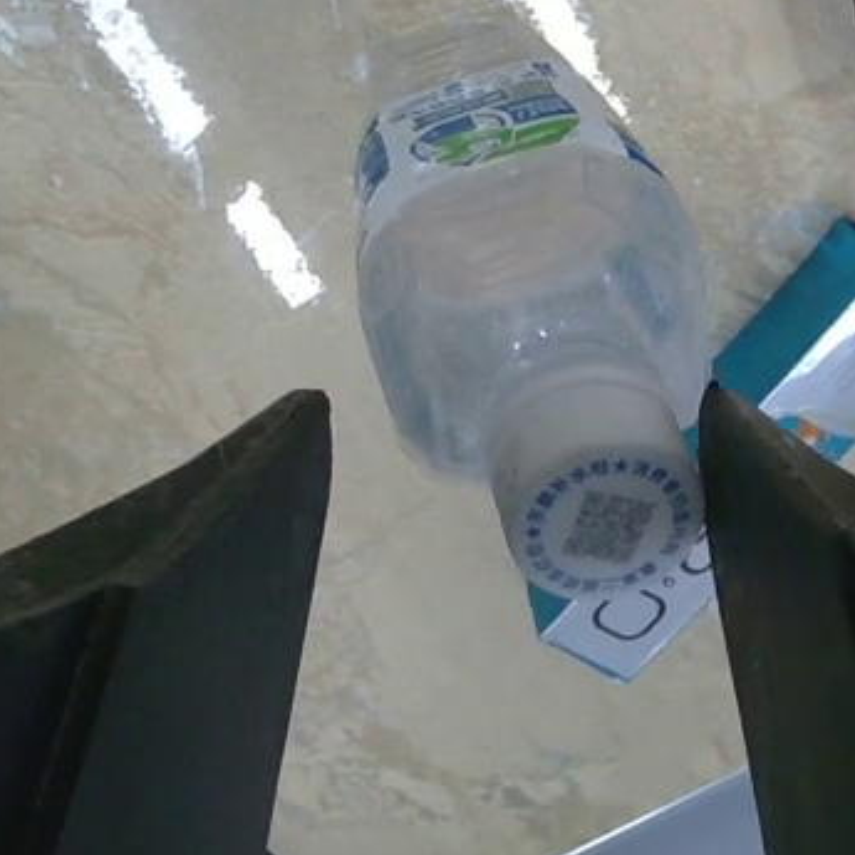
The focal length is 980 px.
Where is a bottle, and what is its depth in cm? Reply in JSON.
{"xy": [531, 281], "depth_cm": 15.7}
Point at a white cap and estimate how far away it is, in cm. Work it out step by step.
Position in the image: (596, 474)
Opposite edges: (568, 370), (622, 587)
Size in pixels = √((622 − 568)² + (587 − 370)²) = 224 px
Physical size ≈ 3.2 cm
Distance = focal length × physical size / size in pixels = 980 × 3.2 / 224 = 14.0 cm
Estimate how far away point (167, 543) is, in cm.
8.6
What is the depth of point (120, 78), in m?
0.292
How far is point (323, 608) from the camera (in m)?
0.389
